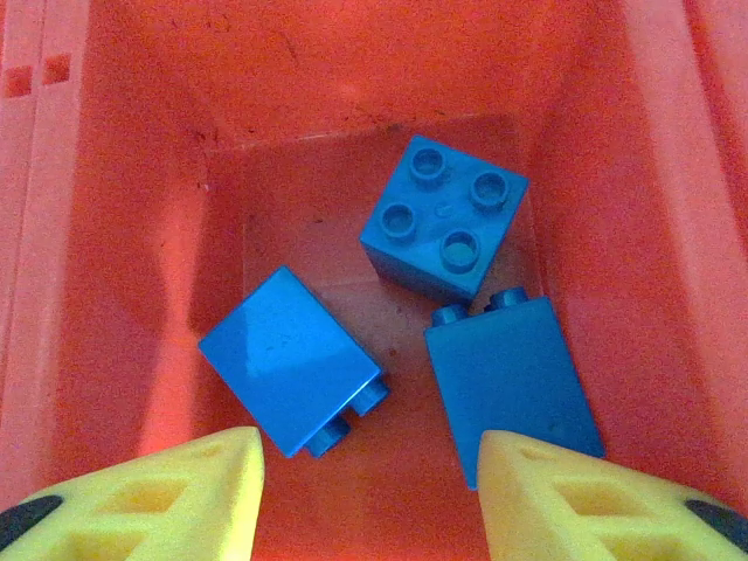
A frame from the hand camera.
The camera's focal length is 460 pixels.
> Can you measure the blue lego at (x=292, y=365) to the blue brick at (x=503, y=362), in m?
About 0.051 metres.
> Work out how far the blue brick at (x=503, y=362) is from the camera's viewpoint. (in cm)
About 10.7 centimetres.
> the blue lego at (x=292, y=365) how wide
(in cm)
About 3.1 centimetres.
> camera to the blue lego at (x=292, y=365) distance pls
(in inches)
About 4.5 inches.
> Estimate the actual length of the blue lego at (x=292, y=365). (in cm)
About 4.7 centimetres.
